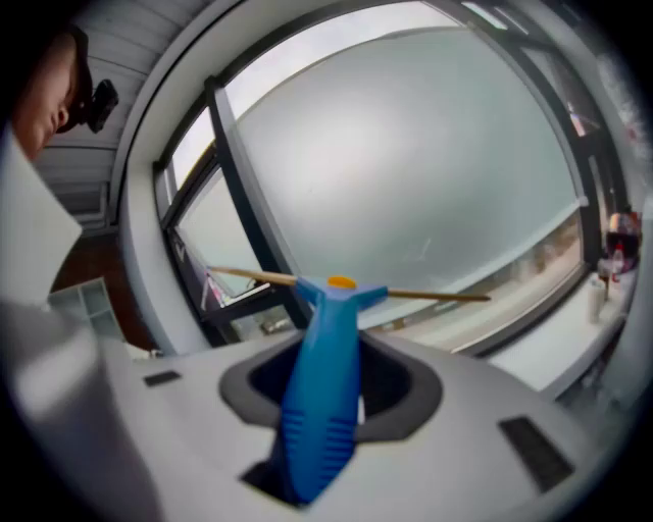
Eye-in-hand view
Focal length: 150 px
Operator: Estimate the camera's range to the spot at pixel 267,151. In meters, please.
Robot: Roughly 0.621 m.
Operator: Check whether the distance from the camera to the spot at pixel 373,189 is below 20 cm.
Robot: No.
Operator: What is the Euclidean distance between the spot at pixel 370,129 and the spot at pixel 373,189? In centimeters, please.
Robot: Roughly 24.8 cm.
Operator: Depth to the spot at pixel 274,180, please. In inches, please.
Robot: Roughly 25.3 in.
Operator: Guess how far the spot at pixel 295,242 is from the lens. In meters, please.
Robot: Roughly 0.674 m.
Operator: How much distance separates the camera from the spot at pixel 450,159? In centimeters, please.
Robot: Roughly 43.3 cm.
